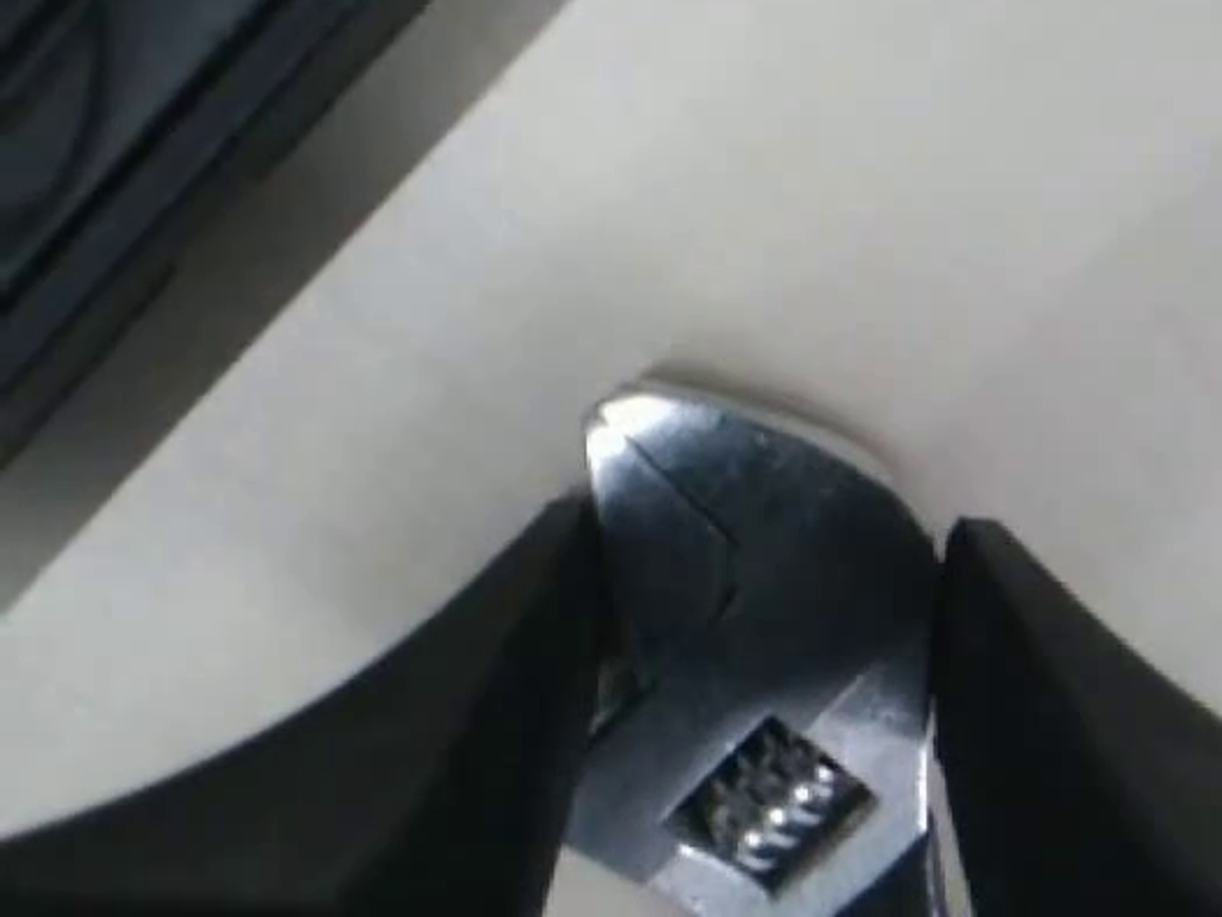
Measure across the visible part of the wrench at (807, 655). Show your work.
Physical span: about 3.2 cm
Edges: (607, 644), (928, 662)
Apparent span = sqrt((928 - 607)^2 + (662 - 644)^2) = 322 px
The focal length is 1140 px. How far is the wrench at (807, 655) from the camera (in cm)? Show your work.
Depth = focal length * physical span / apparent span = 1140 * 3.2 / 322 = 11.3 cm
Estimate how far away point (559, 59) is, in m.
0.110
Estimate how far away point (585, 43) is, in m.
0.110
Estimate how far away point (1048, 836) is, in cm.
8.2
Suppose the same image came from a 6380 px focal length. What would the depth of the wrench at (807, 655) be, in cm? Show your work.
Depth = focal length * physical span / apparent span = 6380 * 3.2 / 322 = 63.4 cm
